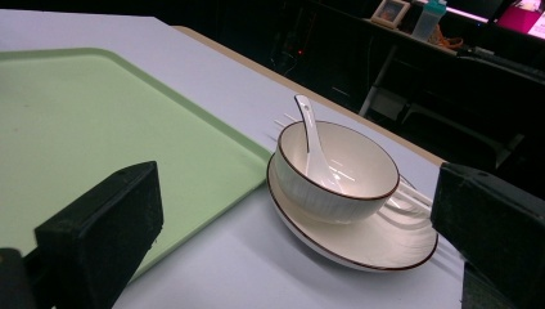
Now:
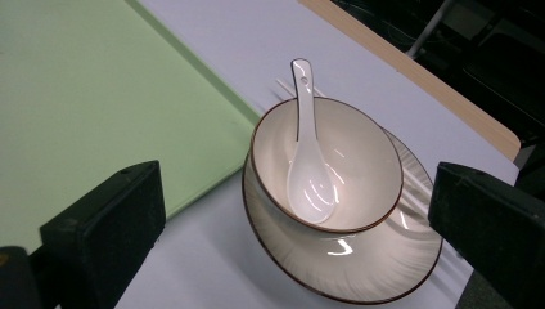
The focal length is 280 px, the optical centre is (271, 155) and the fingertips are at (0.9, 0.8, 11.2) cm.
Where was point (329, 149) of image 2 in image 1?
[330, 161]
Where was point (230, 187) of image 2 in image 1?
[251, 201]
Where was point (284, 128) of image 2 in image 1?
[296, 143]
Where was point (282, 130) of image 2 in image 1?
[294, 145]
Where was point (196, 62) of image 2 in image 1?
[203, 113]
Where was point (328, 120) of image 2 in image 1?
[326, 139]
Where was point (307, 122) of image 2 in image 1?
[314, 138]
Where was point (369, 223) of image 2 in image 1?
[375, 196]
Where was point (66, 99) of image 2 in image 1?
[92, 139]
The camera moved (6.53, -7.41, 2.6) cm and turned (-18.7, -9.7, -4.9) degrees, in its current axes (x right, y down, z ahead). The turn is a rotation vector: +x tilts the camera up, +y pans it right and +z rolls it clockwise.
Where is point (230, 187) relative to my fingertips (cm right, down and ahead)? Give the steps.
Same point in image 1: (251, 201)
Lens distortion: small
Without the rotation = (251, 201) rotated by (18.7, 9.7, 4.9) degrees = (299, 109)
Shift in y = 109 - 187 = -78 px
Pixels from centre = 109 - 155 = -46 px
Depth = (focal length * move down - pixels from centre * move ahead) / shift = (280 * (-7.41) - (-46) * 2.6) / (-78) = (-2074.8 - (-119.6)) / (-78) = -1955.2 / (-78) = 25.1 cm
Right of the camera = (x - centre x) * depth / focal length = (230 - 271) * 25.1 / 280 = -3.7 cm
Down from the camera = (y - centre y) * depth / focal length = (187 - 155) * 25.1 / 280 = 2.9 cm
Offset = (right, down, depth) - fingertips = (-3.7, 2.9, 25.1) - (0.9, 0.8, 11.2) = (-4.6, 2.1, 13.9) cm
Between the fingers? no
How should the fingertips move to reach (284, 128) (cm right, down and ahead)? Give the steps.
Same point in image 1: (296, 143)
Lens distortion: small
Without the rotation = (296, 143) rotated by (18.7, 9.7, 4.9) degrees = (354, 49)
Shift in y = 49 - 128 = -79 px
Pixels from centre = 49 - 155 = -106 px
Depth = (focal length * move down - pixels from centre * move ahead) / shift = (280 * (-7.41) - (-106) * 2.6) / (-79) = (-2074.8 - (-275.6)) / (-79) = -1799.2 / (-79) = 22.8 cm
Right of the camera = (x - centre x) * depth / focal length = (284 - 271) * 22.8 / 280 = 1.1 cm
Down from the camera = (y - centre y) * depth / focal length = (128 - 155) * 22.8 / 280 = -2.2 cm
Offset = (right, down, depth) - fingertips = (1.1, -2.2, 22.8) - (0.9, 0.8, 11.2) = (0.2, -3.0, 11.6) cm
Between the fingers? no
